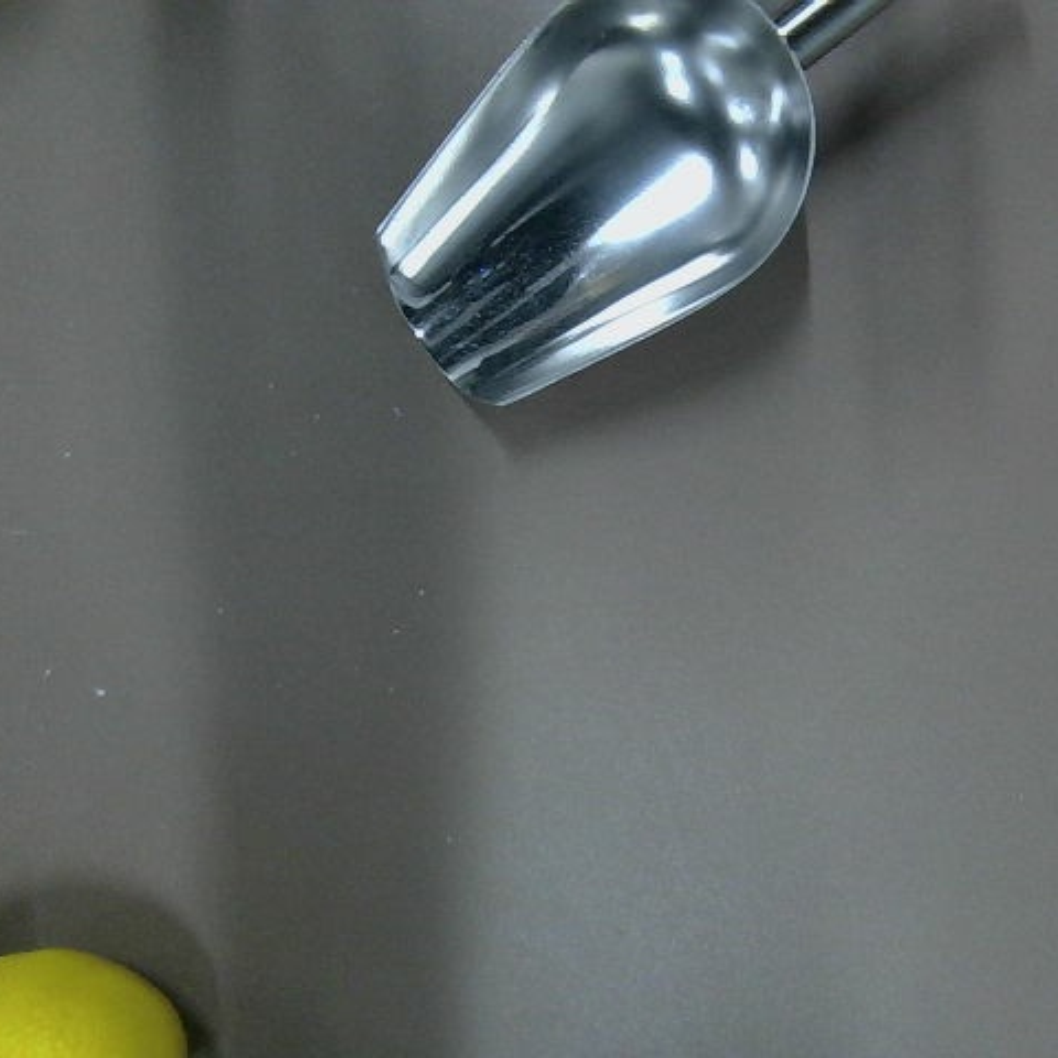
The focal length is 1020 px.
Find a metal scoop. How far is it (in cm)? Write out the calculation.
Location: (622, 175)
Endpoints: (505, 64), (762, 264)
Size in the image = sqrt((762 - 505)^2 + (264 - 64)^2) = 326 px
True size ≈ 10.1 cm
Depth = focal length * true size / size in the image = 1020 * 10.1 / 326 = 31.6 cm
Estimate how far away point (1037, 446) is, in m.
0.352
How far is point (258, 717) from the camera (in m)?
0.361
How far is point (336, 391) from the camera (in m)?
0.355
